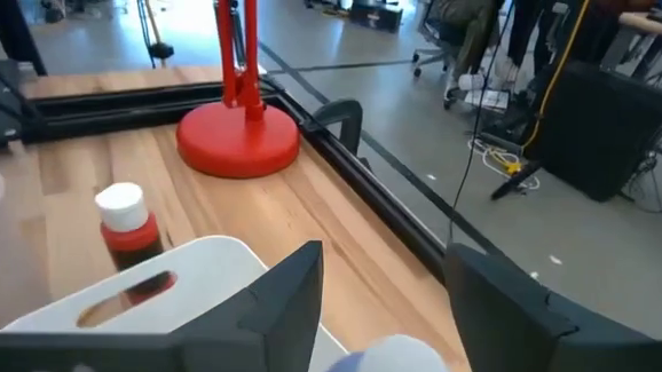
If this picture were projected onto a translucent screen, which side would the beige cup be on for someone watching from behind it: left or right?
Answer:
right
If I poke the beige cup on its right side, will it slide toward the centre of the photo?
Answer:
no
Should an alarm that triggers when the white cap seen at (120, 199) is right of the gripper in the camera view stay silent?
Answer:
yes
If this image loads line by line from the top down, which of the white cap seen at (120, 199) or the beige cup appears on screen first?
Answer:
the white cap
